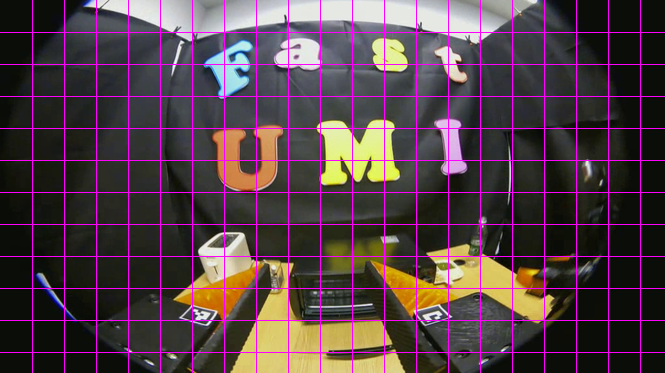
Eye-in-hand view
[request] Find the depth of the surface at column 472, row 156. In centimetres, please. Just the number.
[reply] 81.6
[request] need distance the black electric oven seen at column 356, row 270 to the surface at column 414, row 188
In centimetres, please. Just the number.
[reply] 53.3
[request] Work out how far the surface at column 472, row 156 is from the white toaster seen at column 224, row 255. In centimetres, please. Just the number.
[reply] 108.7
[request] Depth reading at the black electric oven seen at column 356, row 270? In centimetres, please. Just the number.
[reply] 39.2
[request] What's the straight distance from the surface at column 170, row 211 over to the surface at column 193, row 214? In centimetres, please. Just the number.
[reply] 10.9
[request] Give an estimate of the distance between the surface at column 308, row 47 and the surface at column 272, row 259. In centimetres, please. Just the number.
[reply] 107.3
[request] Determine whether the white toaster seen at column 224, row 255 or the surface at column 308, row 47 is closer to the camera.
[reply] white toaster seen at column 224, row 255
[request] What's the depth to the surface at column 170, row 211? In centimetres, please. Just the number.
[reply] 66.9
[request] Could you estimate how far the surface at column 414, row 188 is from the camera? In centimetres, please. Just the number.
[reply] 80.4
